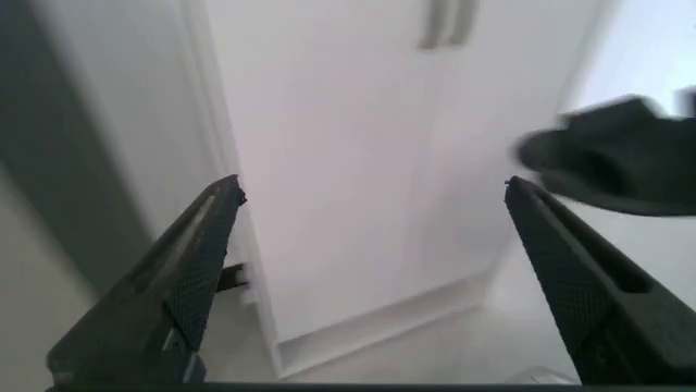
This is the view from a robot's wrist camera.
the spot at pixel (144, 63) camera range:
45.0 centimetres
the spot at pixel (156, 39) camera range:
44.1 centimetres
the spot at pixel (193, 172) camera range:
56.2 centimetres
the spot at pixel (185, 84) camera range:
48.6 centimetres
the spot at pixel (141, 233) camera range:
58.8 centimetres
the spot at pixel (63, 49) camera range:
41.0 centimetres
